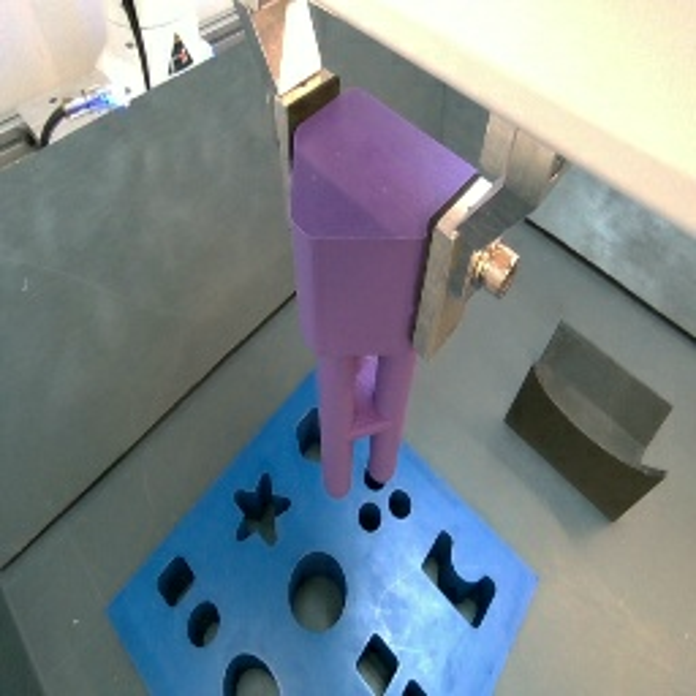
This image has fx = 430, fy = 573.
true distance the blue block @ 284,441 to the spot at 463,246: 26.9 centimetres
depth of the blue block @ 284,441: 36.4 centimetres
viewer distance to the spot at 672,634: 35.1 centimetres
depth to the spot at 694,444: 43.3 centimetres
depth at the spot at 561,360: 45.3 centimetres
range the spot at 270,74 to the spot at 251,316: 34.7 centimetres
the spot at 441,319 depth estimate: 14.0 centimetres
